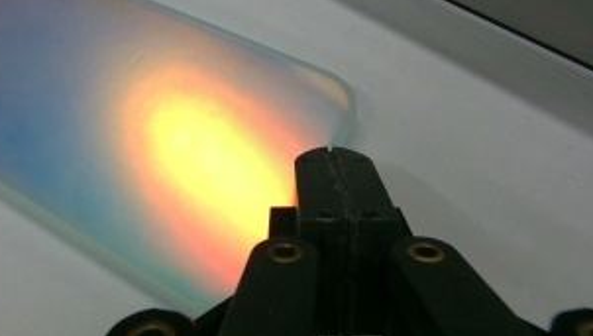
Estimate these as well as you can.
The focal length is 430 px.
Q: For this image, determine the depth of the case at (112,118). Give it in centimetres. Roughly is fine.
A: Around 13 cm
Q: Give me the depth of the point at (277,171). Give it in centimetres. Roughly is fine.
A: Around 11 cm
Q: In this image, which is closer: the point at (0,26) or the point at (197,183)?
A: The point at (197,183)
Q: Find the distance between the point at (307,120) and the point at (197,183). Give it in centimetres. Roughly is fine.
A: Around 4 cm
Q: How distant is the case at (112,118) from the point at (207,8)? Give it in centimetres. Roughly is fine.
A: Around 5 cm
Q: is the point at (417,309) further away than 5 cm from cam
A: Yes
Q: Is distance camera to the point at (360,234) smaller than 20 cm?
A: Yes
